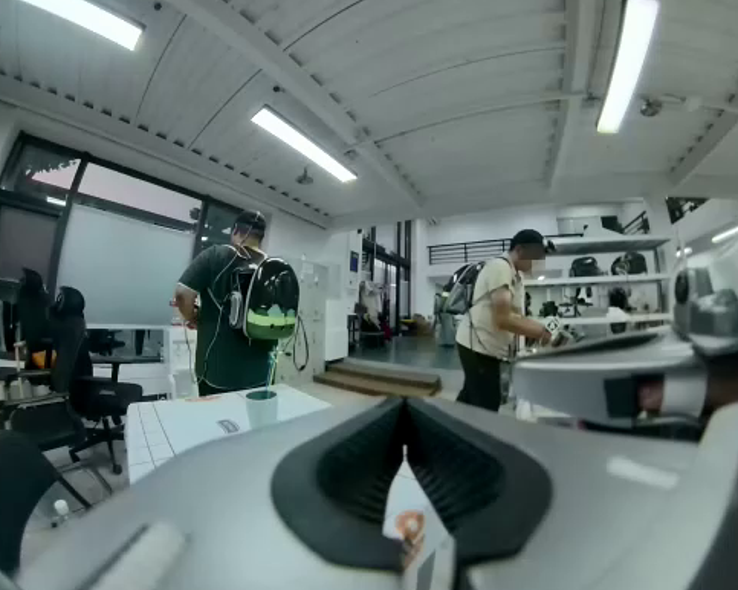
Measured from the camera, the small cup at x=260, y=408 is 20.6 in away.
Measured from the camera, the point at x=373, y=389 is 114.4 in away.
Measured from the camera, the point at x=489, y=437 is 2.4 in away.
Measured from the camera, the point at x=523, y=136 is 70.3 in away.
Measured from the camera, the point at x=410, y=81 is 55.9 in away.
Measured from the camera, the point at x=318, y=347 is 144.3 in away.
